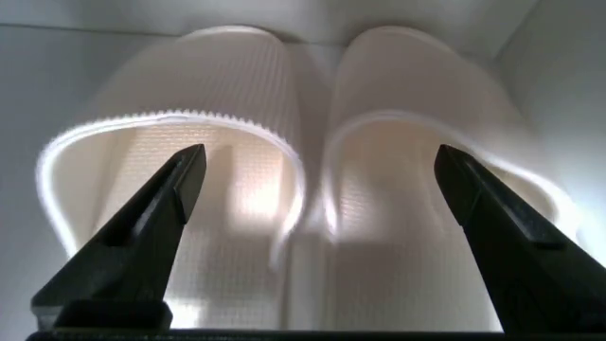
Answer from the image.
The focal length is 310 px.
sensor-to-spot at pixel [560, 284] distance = 7 cm
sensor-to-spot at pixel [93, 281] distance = 6 cm
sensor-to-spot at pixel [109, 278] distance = 7 cm
